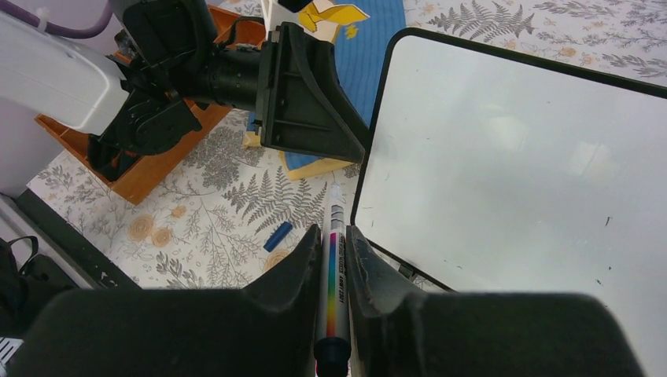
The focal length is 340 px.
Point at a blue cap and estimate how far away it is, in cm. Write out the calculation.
Location: (285, 227)
Edge pixels: (266, 249), (289, 223)
Apparent size = √((289 − 266)² + (249 − 223)²) = 35 px
Real size ≈ 4.1 cm
Distance from the camera = focal length × real size / apparent size = 340 × 4.1 / 35 = 39.8 cm
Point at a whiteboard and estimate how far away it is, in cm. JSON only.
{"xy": [513, 188], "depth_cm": 25.3}
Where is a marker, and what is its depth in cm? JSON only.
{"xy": [332, 351], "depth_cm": 8.2}
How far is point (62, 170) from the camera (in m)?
0.55
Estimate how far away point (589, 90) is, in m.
0.20
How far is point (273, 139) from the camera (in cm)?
28.6
